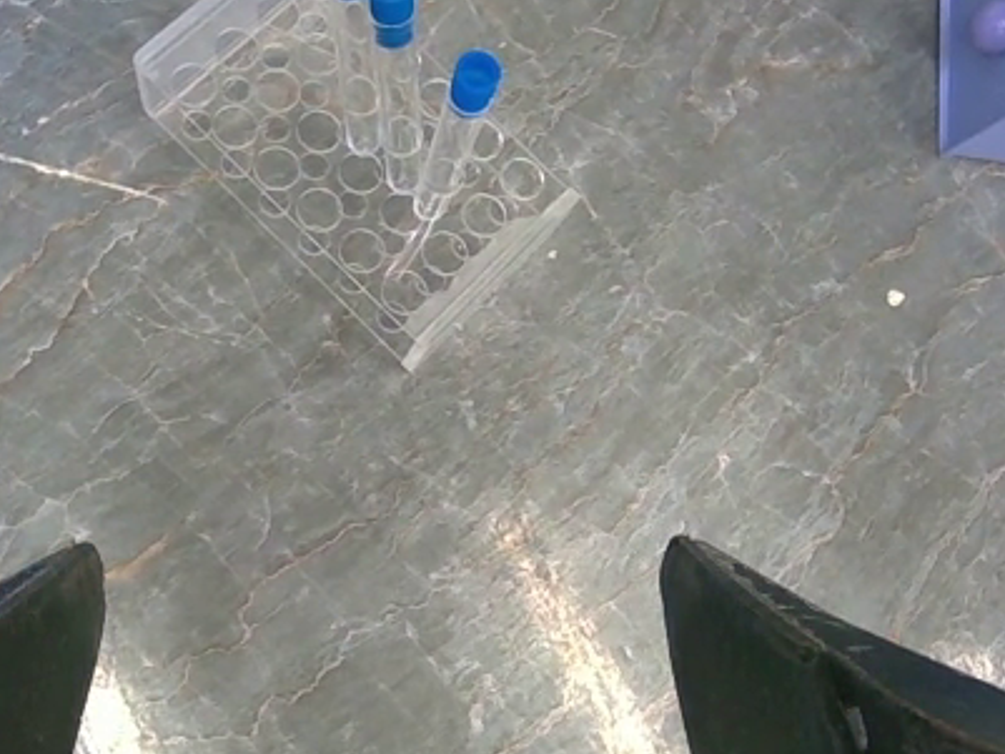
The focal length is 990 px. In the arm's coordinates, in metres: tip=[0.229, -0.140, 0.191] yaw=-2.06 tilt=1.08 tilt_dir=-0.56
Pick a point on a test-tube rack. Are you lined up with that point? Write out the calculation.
Test-tube rack: pixel (236, 76)
Spot straight below the gripper: (318, 604)
Gap right in the image ≈ -0.031 m
Gap up in the image ≈ 0.178 m
Image right, in the arm's axes = (cos(yaw), sin(yaw)) = (cos(-2.06), sin(-2.06)) = (-0.470, -0.883)
Image up, in the arm's axes = (-sin(yaw), cos(yaw)) = (0.883, -0.470)
Move = gap right × image right + gap up × image up = -0.031 × (-0.470, -0.883) + 0.178 × (0.883, -0.470) = (0.172, -0.056) m
New position = tip + move = (0.229, -0.140) + (0.172, -0.056) = (0.401, -0.196) m
Length of the move = √(0.172² + (-0.056)²) = 0.181 m
Lined up (within 0.02 m)? 0.181 ≥ 0.02, so no
